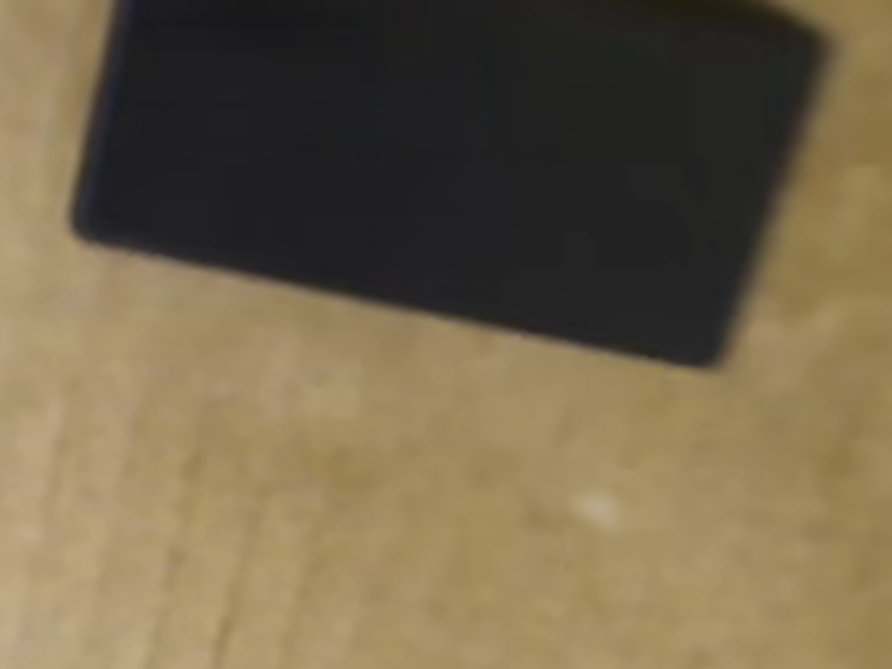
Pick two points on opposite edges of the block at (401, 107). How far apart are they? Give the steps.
Real size: about 3.6 cm
Endpoints: (105, 44), (779, 187)
Apparent size = sqrt((779 - 105)^2 + (187 - 44)^2) = 689 px
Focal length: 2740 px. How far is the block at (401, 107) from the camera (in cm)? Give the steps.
Depth = focal length * real size / apparent size = 2740 * 3.6 / 689 = 14.3 cm
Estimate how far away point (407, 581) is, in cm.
17.5
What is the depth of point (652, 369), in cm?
16.9
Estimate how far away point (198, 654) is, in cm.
17.8
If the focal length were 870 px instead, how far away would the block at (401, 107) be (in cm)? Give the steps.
Depth = focal length * real size / apparent size = 870 * 3.6 / 689 = 4.5 cm
